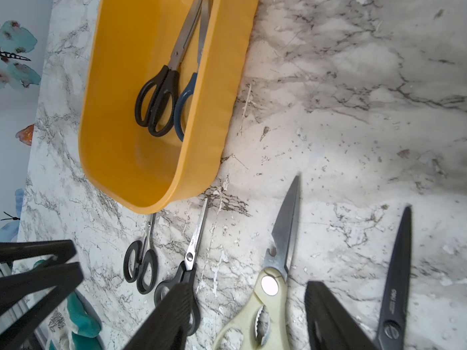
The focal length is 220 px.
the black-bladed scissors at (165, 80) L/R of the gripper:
left
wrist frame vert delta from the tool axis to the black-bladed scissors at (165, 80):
up 60 millimeters
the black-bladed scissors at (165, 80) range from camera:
246 millimeters
